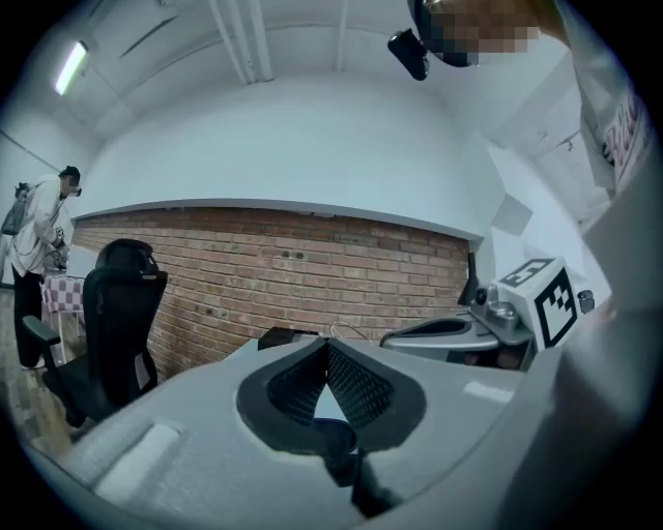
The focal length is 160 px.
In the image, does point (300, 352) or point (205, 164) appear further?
point (205, 164)

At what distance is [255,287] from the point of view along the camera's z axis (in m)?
0.75

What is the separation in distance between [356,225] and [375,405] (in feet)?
2.72

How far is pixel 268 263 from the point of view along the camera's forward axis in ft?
2.54

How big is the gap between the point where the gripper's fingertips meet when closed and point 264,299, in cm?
72.6

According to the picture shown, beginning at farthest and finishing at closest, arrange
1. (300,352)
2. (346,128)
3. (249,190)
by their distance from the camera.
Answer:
1. (346,128)
2. (249,190)
3. (300,352)

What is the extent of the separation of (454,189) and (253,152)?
120.6 cm

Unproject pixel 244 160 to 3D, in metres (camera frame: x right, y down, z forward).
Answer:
(-0.465, -0.568, 0.715)

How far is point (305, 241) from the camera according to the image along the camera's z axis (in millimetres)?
799

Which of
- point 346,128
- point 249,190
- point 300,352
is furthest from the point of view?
point 346,128

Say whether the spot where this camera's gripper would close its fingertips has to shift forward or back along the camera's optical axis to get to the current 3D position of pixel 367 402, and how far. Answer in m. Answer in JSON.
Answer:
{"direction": "back", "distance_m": 0.050}

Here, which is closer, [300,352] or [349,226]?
[300,352]

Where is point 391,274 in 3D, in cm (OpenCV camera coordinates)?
(32.9, 6.3, 79.4)

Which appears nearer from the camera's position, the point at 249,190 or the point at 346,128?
the point at 249,190

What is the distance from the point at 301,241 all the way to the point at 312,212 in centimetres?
17.1

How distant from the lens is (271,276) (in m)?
0.76

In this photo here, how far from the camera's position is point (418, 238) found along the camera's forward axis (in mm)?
836

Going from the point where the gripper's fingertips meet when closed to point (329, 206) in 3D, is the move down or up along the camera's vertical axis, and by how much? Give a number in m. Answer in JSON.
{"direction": "up", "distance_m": 0.318}

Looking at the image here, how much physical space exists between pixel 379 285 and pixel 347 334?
0.986 feet

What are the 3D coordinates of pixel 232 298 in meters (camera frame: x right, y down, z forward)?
(-0.506, 0.188, 0.735)

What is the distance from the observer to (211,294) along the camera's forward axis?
733 millimetres

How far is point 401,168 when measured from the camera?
0.75 metres

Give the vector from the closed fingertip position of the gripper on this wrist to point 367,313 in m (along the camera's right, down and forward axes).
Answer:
(0.185, 0.200, 0.646)

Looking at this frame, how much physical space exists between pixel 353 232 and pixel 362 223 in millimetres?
74

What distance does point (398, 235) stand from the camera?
0.83 m

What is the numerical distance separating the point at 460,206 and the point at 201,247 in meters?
1.55

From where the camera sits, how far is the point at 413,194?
724 mm
